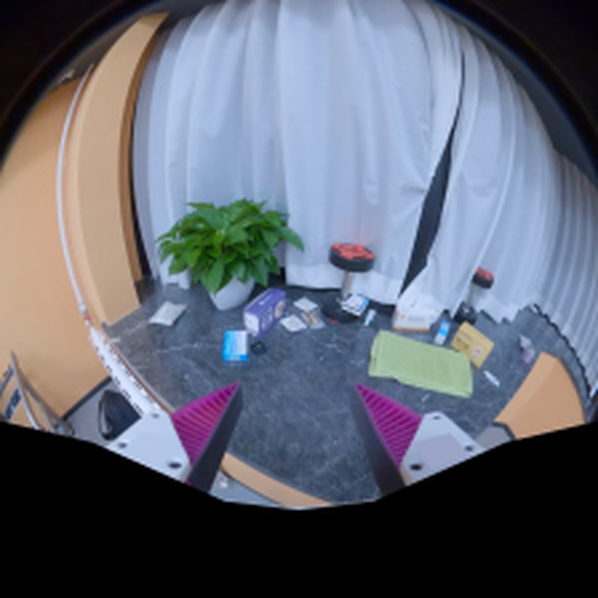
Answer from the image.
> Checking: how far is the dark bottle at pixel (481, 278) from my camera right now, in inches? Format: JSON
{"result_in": 30.8}
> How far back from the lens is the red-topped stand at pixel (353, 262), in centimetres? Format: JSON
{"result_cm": 73.7}
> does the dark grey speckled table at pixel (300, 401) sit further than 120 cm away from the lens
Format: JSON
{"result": false}
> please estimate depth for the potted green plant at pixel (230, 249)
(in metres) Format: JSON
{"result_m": 0.657}
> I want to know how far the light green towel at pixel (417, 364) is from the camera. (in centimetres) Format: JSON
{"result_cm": 67.5}
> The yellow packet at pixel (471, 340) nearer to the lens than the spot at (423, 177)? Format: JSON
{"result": false}
